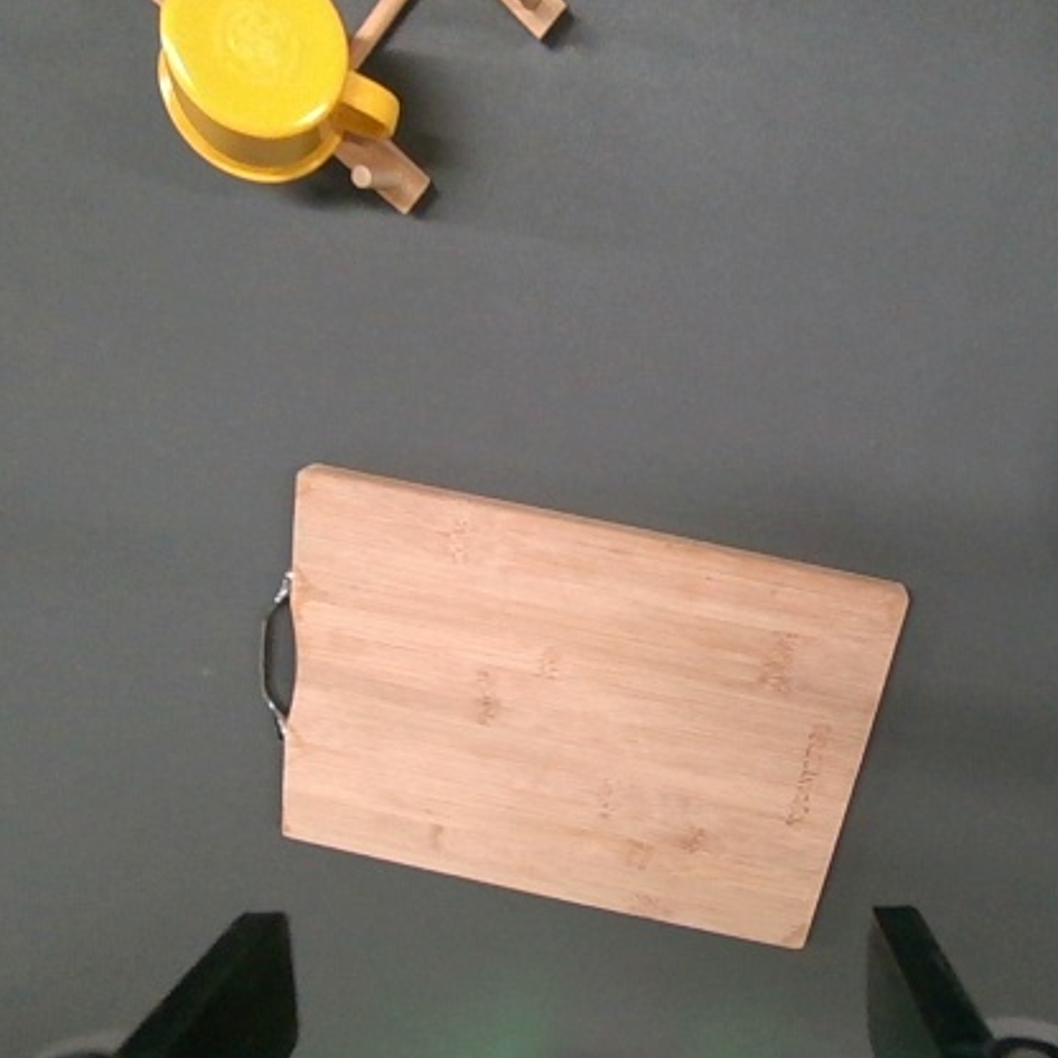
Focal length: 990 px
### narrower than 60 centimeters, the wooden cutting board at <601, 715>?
Yes

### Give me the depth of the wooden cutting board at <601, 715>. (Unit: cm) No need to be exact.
56 centimeters

